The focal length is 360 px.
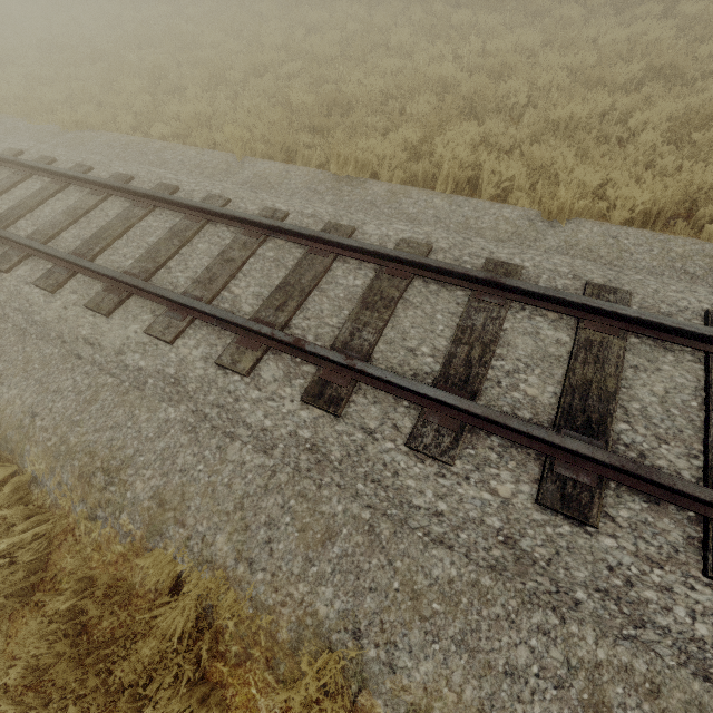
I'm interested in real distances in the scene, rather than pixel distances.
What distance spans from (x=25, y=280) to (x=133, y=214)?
1.70 m

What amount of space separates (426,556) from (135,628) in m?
2.25

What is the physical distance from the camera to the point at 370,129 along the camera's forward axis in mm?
6883

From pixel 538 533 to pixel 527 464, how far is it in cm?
51

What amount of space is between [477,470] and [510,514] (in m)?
0.38

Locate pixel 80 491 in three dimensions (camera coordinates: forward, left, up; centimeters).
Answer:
(350, 270, -133)

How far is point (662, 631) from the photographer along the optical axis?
2.34m

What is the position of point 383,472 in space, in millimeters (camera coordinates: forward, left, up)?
(3027, -232, -989)

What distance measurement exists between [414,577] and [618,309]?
3.03 m

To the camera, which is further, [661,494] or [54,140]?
[54,140]

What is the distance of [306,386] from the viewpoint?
3.55 meters

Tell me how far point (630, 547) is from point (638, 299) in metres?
2.50

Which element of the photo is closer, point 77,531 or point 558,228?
point 77,531

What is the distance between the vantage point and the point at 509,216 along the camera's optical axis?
192 inches

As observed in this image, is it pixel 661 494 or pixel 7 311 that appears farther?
pixel 7 311

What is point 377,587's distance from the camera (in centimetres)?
269

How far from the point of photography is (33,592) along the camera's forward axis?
11.2ft

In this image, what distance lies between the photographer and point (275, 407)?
3.46m

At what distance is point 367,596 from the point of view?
2.67m

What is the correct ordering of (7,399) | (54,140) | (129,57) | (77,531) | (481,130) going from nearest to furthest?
1. (77,531)
2. (7,399)
3. (481,130)
4. (54,140)
5. (129,57)

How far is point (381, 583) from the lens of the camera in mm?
2701

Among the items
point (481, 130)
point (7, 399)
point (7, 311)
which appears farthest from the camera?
point (481, 130)

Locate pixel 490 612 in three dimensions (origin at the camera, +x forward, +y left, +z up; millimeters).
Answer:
(2537, -955, -1820)
